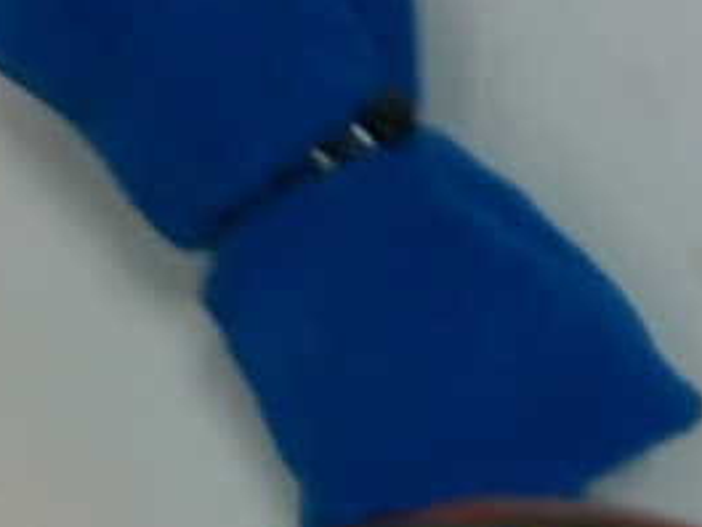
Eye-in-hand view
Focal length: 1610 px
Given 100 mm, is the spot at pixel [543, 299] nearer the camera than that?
Nope.

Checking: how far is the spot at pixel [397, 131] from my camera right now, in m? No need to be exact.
It's 0.25 m away.

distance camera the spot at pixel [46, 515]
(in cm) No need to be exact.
Approximately 31 cm.

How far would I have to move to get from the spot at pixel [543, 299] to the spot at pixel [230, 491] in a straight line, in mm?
My estimate is 85 mm.

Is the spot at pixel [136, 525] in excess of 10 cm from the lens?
Yep.

